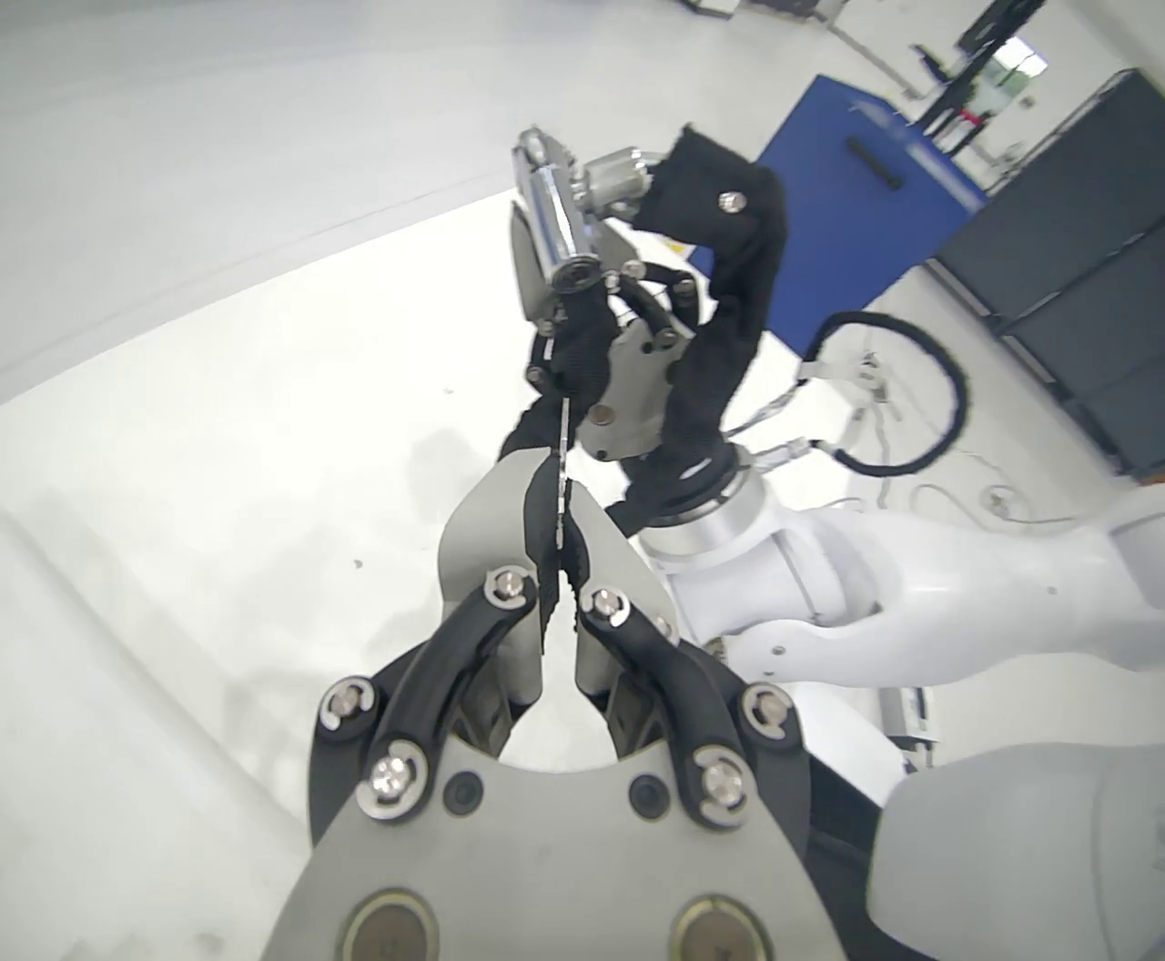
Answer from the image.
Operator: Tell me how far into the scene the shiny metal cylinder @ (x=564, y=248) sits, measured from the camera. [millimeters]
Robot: 132 millimeters, roughly.
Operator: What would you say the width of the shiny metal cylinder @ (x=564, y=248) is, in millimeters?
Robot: Around 16 millimeters across.
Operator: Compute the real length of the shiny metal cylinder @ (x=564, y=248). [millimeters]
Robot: Approximately 55 millimeters.
